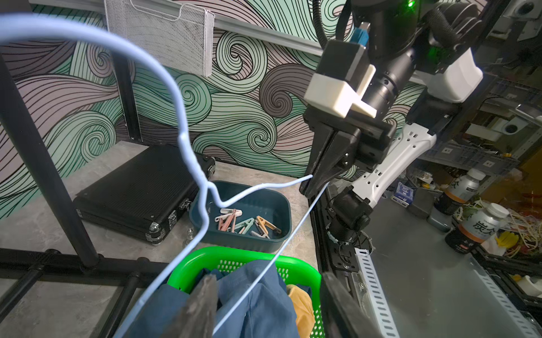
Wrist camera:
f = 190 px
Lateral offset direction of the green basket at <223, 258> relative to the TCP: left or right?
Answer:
Left, as far as I can tell.
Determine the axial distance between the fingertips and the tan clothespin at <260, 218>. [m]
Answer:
0.356 meters more.
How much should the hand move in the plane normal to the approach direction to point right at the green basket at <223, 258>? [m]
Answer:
The sideways and vertical offset from the gripper's axis to the green basket at <223, 258> is 0.080 meters left and 0.199 meters down.
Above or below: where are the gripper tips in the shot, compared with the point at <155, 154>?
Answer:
In the shot, the gripper tips are below the point at <155, 154>.
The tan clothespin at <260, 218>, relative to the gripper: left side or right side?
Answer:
Left for the tan clothespin at <260, 218>.
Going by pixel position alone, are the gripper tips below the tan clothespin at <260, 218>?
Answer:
Yes.
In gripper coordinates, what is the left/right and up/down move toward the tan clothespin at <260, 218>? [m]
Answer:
Move the gripper 0.019 meters left and 0.260 meters down.
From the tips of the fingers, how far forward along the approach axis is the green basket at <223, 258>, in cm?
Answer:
17.9 centimeters.
